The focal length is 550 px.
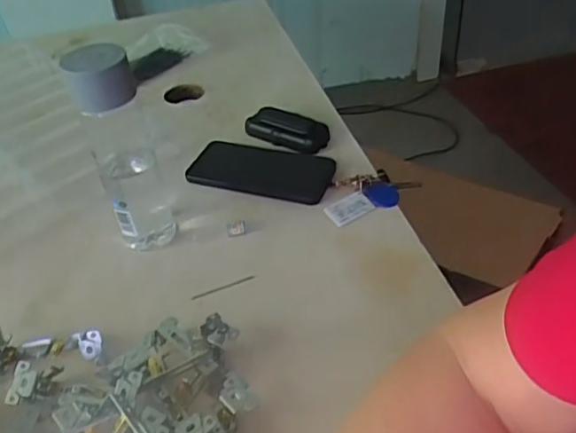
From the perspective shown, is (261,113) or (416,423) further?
(261,113)

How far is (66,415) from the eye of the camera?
1.332 feet

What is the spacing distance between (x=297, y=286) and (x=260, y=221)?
0.104 meters

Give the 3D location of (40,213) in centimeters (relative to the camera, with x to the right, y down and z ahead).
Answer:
(-27.4, -0.3, 61.2)

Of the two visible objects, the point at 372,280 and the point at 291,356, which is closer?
the point at 291,356

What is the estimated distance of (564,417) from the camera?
33.8 cm

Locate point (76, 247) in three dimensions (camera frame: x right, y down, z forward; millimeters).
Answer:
(-218, 32, 572)

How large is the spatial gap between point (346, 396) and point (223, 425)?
0.097 metres

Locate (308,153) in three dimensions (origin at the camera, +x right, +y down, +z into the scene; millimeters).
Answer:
(25, -76, 674)

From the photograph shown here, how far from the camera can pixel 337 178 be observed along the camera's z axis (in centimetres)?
61.9

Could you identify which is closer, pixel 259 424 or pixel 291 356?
pixel 259 424

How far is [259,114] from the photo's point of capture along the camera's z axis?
2.366ft

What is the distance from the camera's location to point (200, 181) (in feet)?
2.107

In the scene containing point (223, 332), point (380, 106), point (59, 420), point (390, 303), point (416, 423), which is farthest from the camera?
point (380, 106)

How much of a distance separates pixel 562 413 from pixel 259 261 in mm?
290

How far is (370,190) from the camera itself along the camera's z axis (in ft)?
1.981

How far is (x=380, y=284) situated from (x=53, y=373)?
289mm

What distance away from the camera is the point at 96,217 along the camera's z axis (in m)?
0.603

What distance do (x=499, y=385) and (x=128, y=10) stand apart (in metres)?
1.740

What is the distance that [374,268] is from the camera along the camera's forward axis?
529 millimetres

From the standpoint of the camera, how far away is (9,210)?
0.628 m

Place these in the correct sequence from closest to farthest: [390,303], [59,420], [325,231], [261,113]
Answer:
1. [59,420]
2. [390,303]
3. [325,231]
4. [261,113]

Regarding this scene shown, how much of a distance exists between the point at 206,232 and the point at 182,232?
0.094 ft
